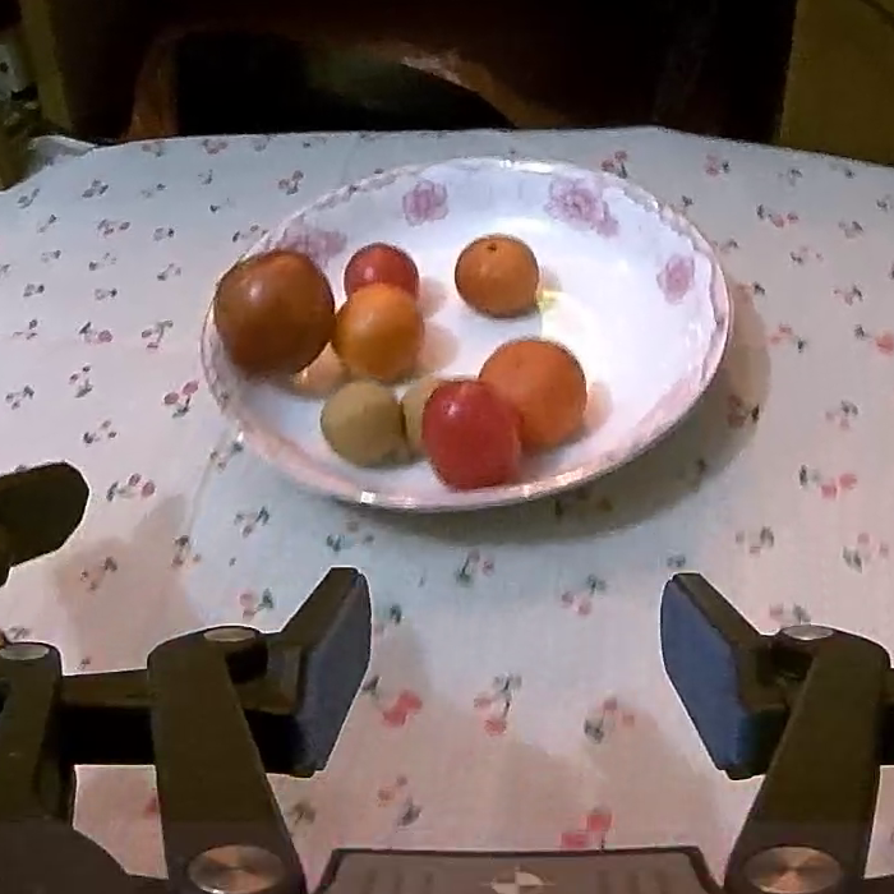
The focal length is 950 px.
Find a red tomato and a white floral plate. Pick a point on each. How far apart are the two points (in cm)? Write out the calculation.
Red tomato: pixel (468, 423), depth ~ 26.8 cm
White floral plate: pixel (631, 285), depth ~ 35.1 cm
Offset across the image ~ 7.2 cm
Depth offset = 35.1 - 26.8 = 8.3 cm
Straight-line distance = sqrt(offset across the image**2 + depth offset**2) = sqrt(7.2**2 + 8.3**2) = 11.0 cm
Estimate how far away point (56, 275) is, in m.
0.400
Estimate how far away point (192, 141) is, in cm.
48.4
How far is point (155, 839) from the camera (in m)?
0.212
